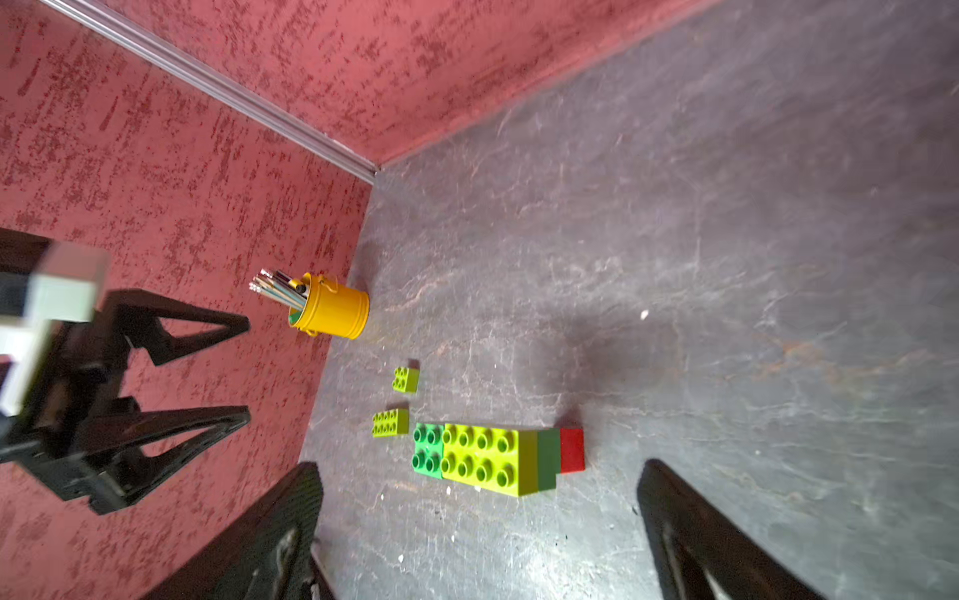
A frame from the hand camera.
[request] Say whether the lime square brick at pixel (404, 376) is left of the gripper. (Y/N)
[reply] Y.
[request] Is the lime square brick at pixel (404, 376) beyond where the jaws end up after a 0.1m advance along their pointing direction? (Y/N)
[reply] Y.
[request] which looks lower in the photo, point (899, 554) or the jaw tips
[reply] Point (899, 554).
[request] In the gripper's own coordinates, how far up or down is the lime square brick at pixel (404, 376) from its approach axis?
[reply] 0.227m down.
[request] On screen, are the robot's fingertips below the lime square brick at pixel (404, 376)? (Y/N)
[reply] Y.
